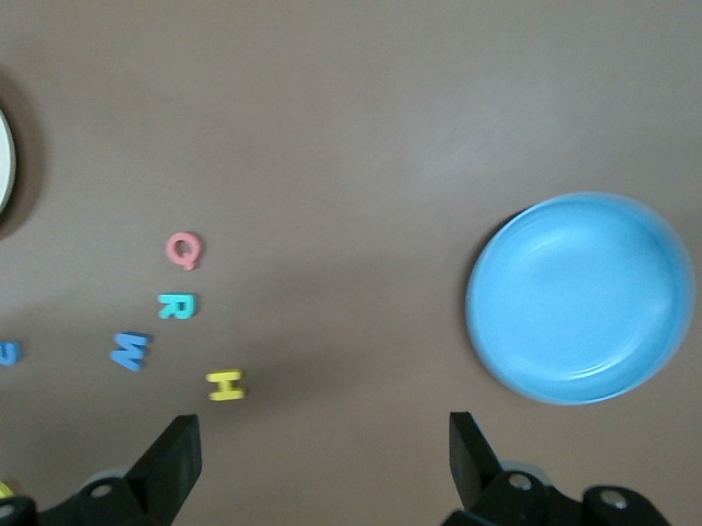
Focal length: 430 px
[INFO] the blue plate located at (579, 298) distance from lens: 40.0 centimeters
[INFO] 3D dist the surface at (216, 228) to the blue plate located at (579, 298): 35.7 centimeters
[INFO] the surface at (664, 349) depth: 39.0 centimeters
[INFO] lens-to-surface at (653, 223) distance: 37.4 centimeters
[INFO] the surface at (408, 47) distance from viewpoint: 39.0 centimeters
